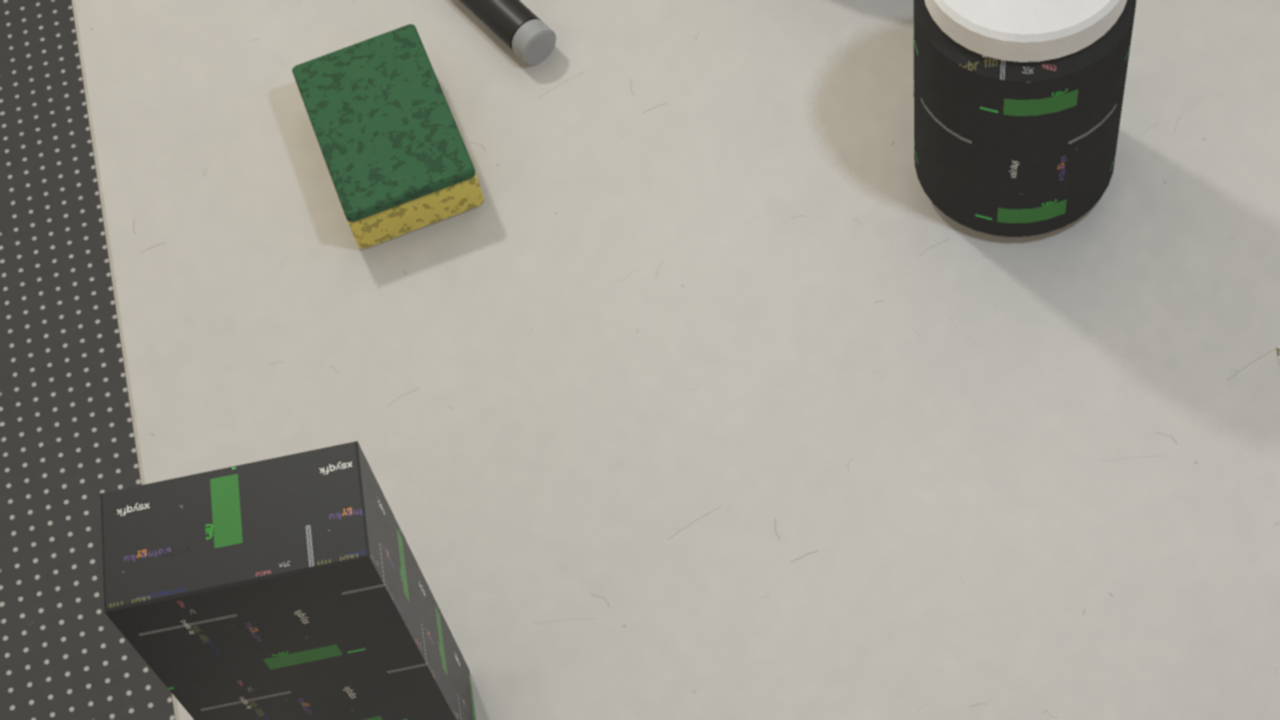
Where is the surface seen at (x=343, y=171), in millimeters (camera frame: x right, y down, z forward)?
(-124, -79, 864)

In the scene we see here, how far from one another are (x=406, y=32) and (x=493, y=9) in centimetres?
4.1

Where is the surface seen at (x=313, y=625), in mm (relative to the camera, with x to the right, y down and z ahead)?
(-99, 80, 627)

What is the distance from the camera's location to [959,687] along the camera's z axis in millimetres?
746

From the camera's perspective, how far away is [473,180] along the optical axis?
0.86m

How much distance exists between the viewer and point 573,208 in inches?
34.38

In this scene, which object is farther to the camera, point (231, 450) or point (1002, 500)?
point (231, 450)

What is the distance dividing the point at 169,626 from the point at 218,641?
19 millimetres

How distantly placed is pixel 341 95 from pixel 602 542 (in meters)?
0.23

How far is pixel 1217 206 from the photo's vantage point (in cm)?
83.7

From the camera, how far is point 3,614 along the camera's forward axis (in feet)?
5.33

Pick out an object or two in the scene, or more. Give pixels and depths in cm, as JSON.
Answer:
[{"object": "sponge", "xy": [387, 136], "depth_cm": 87.0}]

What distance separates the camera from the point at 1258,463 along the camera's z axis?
77.7 centimetres

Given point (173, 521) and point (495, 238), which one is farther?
point (495, 238)

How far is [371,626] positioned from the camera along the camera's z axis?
635 mm

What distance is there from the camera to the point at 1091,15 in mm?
734

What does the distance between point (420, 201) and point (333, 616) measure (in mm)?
276

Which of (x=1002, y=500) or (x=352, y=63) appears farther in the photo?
(x=352, y=63)
